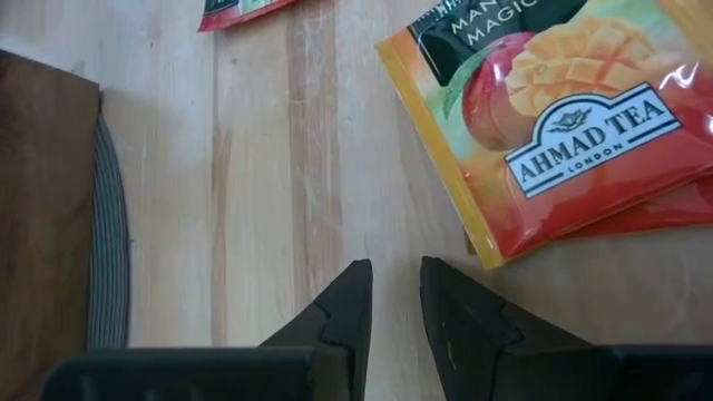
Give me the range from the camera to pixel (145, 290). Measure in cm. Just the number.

18.1

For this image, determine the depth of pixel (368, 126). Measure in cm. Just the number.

12.4

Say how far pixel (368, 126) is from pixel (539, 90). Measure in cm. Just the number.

5.6

